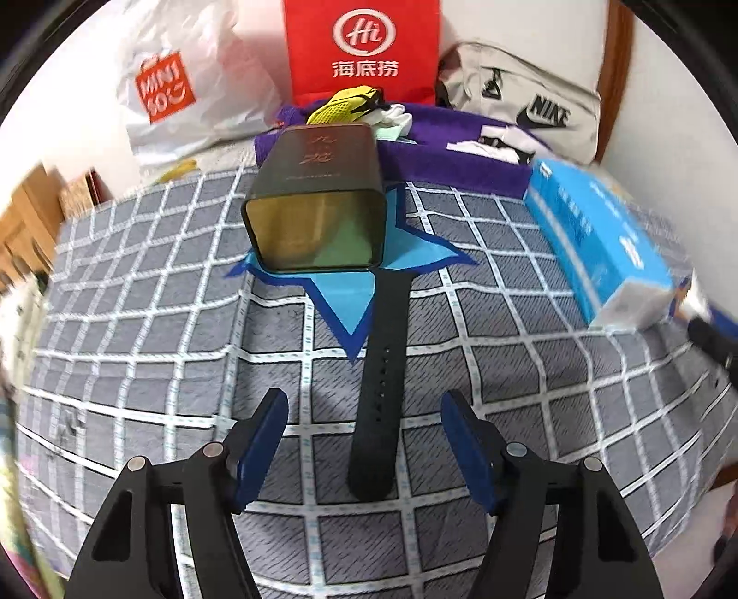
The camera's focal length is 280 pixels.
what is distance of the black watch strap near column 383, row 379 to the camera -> Approx. 13.8cm.
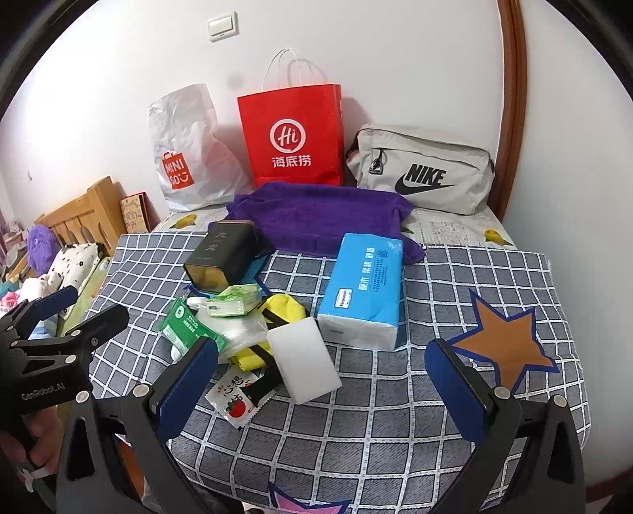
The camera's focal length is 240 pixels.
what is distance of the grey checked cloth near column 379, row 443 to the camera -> Approx. 18.2cm.
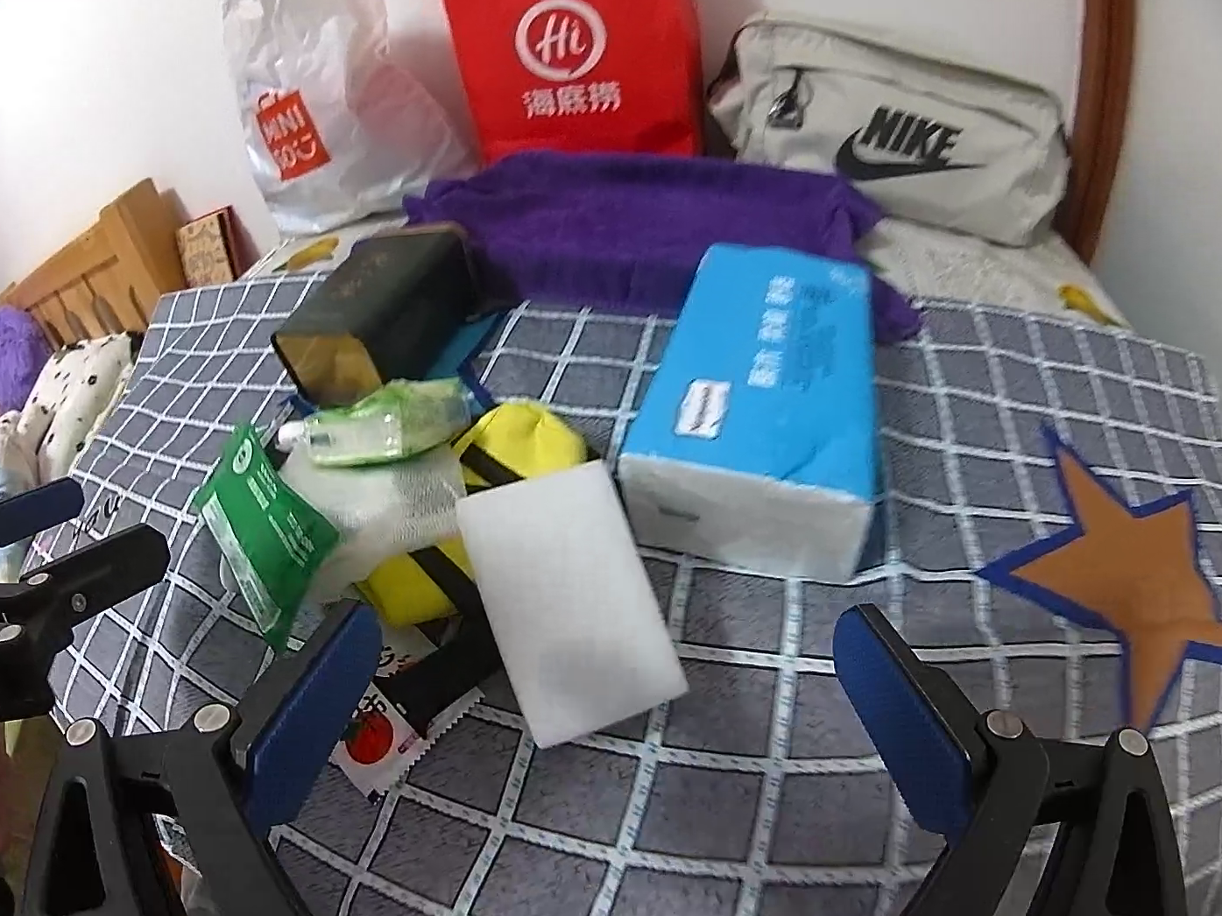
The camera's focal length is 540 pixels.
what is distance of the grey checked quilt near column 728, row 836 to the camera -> Approx. 13.3cm.
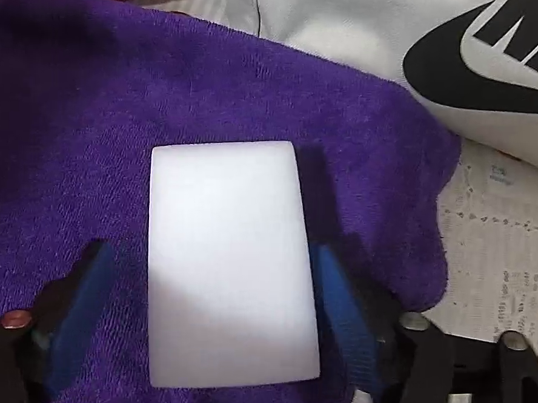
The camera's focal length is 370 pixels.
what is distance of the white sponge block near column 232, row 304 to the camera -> Approx. 10.1cm.
